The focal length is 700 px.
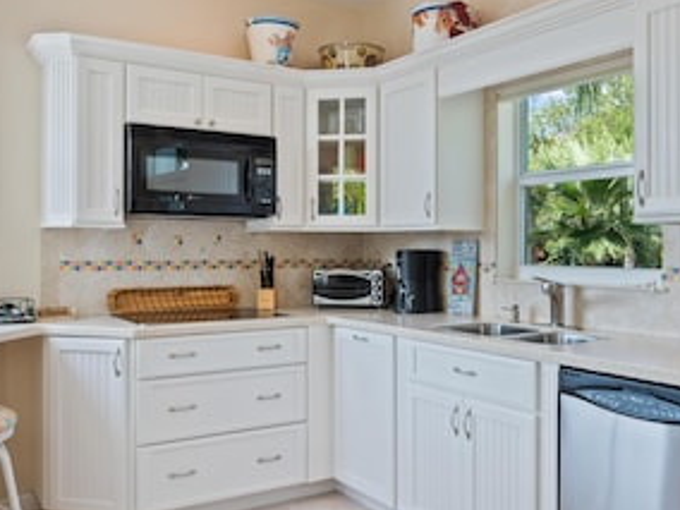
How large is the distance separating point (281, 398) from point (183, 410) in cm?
47

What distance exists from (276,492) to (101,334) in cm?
112

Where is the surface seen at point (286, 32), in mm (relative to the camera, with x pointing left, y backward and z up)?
(276, -3717, 1170)

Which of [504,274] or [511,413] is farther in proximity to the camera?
[504,274]

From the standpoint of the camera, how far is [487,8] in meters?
3.40

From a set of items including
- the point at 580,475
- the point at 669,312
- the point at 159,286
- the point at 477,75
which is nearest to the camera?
the point at 580,475

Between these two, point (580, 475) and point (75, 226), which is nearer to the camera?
point (580, 475)

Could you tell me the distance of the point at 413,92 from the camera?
3.44 meters

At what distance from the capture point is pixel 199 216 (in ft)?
11.7

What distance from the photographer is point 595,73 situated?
2.90 meters

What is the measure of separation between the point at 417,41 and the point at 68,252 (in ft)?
6.46

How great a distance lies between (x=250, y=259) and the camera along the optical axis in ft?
12.9

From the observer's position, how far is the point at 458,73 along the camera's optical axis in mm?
3192

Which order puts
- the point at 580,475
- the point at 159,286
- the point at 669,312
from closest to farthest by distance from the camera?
the point at 580,475 → the point at 669,312 → the point at 159,286

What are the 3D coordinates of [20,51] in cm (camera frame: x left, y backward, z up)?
(147, -333, 94)

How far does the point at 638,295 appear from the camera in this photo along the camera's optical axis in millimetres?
2726

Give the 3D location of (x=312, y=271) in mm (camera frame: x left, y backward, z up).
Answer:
(153, -4122, -99)

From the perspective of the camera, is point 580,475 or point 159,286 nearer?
point 580,475

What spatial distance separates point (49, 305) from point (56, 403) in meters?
0.55

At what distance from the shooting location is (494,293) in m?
3.39

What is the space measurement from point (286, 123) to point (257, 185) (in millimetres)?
385

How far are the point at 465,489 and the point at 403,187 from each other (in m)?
1.50

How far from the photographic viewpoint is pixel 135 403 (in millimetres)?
2997
